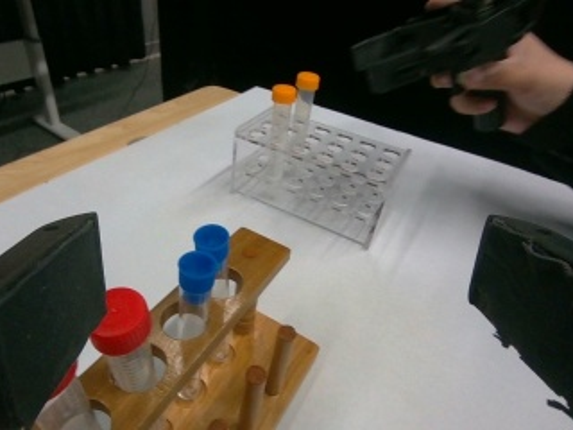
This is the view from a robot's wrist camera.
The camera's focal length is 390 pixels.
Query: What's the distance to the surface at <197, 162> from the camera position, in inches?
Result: Approx. 18.0 in.
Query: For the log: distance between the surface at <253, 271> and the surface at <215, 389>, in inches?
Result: Approx. 3.1 in.
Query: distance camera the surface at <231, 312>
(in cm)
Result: Approx. 18.8 cm.
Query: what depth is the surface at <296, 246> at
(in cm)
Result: Approx. 36.1 cm.
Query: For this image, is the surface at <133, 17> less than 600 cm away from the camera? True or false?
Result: True.
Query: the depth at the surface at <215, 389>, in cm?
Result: Approx. 22.7 cm.
